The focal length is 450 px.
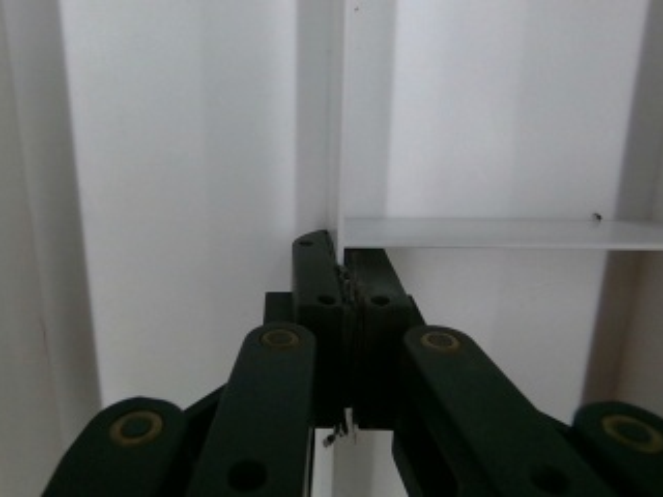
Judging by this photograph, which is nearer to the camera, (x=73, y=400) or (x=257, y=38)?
(x=257, y=38)

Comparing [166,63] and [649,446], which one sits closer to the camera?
[649,446]

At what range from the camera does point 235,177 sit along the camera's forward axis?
0.537 ft

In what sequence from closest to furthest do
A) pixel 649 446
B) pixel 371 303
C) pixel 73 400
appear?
1. pixel 649 446
2. pixel 371 303
3. pixel 73 400

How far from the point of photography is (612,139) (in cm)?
16.7

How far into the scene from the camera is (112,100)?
0.512ft

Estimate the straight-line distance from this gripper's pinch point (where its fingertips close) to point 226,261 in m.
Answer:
0.07

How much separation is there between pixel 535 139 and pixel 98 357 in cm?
18.8

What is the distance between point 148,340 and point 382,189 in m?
0.11

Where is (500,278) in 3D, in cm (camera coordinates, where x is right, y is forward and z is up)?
(6.3, 17.4, -1.1)

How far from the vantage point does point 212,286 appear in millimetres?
173

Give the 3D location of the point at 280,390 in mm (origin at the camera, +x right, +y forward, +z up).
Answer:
(-7, 62, -20)

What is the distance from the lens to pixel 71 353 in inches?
6.91

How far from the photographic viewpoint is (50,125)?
0.16m

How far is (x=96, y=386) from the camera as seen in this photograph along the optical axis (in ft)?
0.59

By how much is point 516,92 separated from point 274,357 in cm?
13.5

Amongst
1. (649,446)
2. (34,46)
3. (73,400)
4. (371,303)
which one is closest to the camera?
(649,446)

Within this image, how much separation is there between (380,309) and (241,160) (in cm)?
10.0

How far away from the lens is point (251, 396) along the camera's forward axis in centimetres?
6.1

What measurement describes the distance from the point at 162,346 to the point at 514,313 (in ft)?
0.46

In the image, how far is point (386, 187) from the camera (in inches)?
6.52

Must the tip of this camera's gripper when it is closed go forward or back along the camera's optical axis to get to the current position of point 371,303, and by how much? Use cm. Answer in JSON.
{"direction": "back", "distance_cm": 3.0}

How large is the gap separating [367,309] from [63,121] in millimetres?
140

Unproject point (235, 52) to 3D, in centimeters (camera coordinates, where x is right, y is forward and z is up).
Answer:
(-3.3, 15.3, 6.8)

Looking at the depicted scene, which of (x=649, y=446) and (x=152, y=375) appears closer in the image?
(x=649, y=446)

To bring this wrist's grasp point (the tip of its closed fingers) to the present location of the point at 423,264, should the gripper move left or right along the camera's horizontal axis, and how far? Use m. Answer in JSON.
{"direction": "right", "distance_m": 0.033}

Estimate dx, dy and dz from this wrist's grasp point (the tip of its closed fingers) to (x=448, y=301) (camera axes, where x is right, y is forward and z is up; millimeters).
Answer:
(44, 61, -13)
